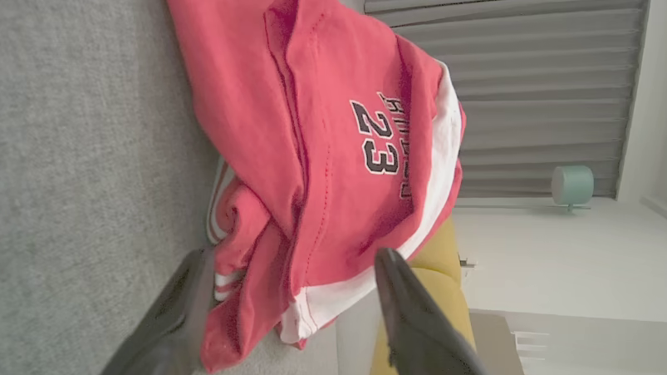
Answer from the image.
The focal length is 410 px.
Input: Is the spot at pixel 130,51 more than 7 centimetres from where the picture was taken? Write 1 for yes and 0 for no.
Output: 1
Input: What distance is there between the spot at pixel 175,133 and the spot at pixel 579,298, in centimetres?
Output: 234.4 centimetres
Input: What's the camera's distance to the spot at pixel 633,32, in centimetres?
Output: 328.6 centimetres
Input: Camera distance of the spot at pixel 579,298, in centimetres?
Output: 204.6 centimetres
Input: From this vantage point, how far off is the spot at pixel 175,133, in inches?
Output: 6.3 inches
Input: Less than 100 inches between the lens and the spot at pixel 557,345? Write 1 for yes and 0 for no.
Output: 1
